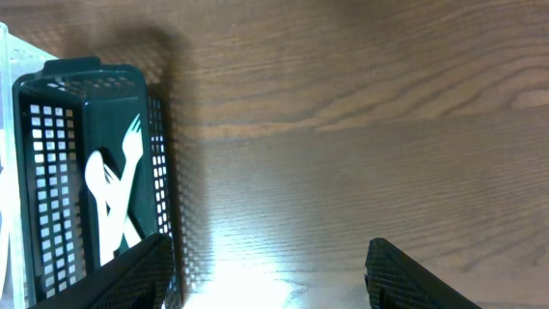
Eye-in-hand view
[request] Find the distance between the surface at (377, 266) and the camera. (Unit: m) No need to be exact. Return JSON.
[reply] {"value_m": 0.09}
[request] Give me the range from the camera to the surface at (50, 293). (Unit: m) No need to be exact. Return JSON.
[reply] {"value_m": 0.31}
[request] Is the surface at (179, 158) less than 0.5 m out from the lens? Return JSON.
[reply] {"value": true}
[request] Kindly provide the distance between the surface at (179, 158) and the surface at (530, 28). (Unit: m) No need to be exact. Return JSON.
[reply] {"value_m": 0.43}
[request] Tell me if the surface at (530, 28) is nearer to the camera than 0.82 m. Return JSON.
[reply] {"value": true}
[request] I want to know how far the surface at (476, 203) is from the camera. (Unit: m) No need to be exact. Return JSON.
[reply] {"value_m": 0.36}
